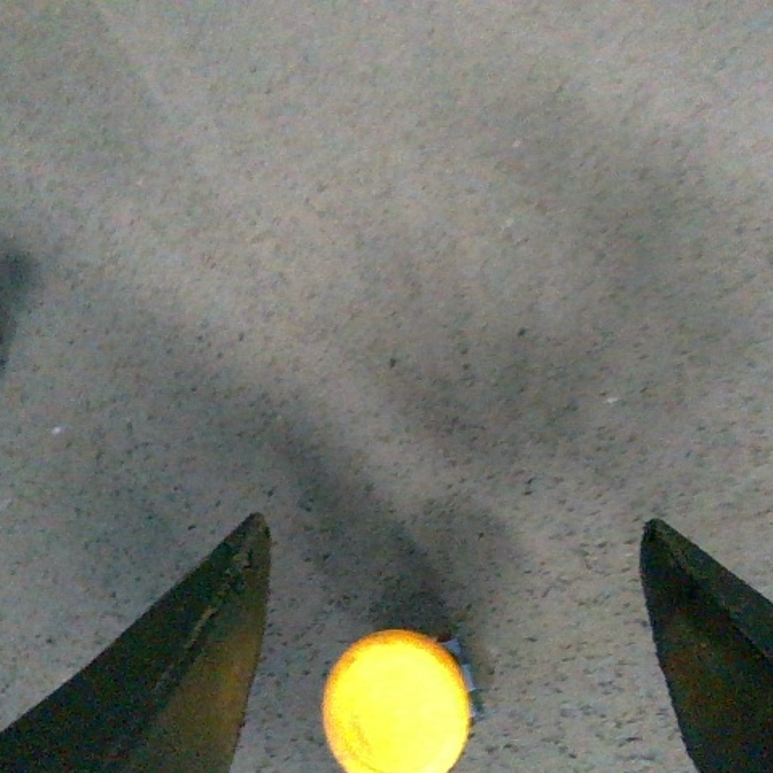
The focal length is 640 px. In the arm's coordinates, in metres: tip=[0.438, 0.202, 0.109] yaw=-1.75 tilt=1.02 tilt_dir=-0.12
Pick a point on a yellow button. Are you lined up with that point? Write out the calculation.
Yellow button: at (396, 704)
Where the gripper would land if lowered straight down: (463, 651)
Gap right in the image ~ -0.018 m
Gap up in the image ~ -0.020 m
Image right, in the arm's axes = (cos(yaw), sin(yaw)) = (cos(-1.75), sin(-1.75)) = (-0.178, -0.984)
Image up, in the arm's axes = (-sin(yaw), cos(yaw)) = (0.984, -0.178)
Move = gap right * image right + gap up * image up = -0.018 * (-0.178, -0.984) + (-0.020) * (0.984, -0.178) = (-0.016, 0.021) m
Target = tip + move = (0.438, 0.202) + (-0.016, 0.021) = (0.422, 0.223) m
Distance to move = sqrt((-0.016)**2 + 0.021**2) = 0.026 m
Lined up (within 0.02 m)? 0.026 >= 0.02, so no
